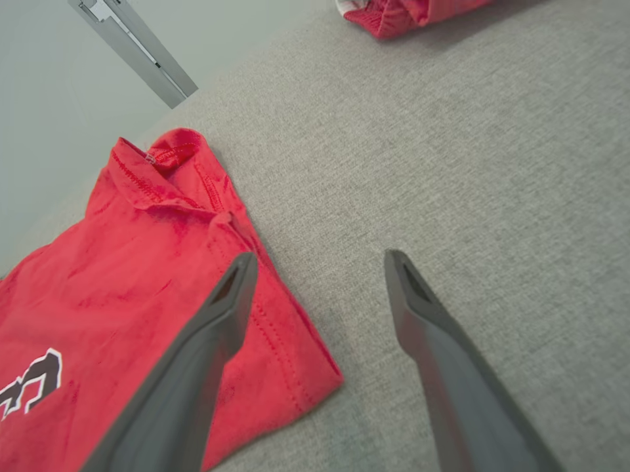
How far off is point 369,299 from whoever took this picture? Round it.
5 inches

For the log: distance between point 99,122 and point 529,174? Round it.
28 inches

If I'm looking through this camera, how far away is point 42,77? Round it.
20 inches

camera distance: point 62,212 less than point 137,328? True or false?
false

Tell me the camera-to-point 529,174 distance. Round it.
5 inches

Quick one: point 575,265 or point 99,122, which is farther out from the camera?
point 99,122

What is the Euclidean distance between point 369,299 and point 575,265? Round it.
3 inches

